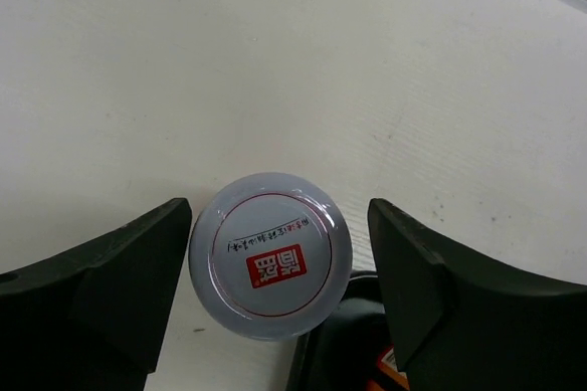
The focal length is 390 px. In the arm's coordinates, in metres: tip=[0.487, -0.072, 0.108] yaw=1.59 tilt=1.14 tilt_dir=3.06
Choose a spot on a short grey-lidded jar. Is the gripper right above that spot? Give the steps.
Short grey-lidded jar: pixel (269, 253)
Spot straight below the gripper: (277, 208)
Gap right in the picture ≈ -0.003 m
Gap up in the picture ≈ -0.017 m
Picture right, in the arm's axes = (cos(yaw), sin(yaw)) = (cos(1.59), sin(1.59)) = (-0.019, 1.000)
Picture up, in the arm's axes = (-sin(yaw), cos(yaw)) = (-1.000, -0.019)
Move = gap right × picture right + gap up × picture up = -0.003 × (-0.019, 1.000) + (-0.017) × (-1.000, -0.019) = (0.017, -0.003) m
Target = tip + move = (0.487, -0.072) + (0.017, -0.003) = (0.504, -0.075) m
Length of the move = √(0.017² + (-0.003)²) = 0.017 m
Lined up (within 0.02 m)? 0.017 < 0.02, so yes
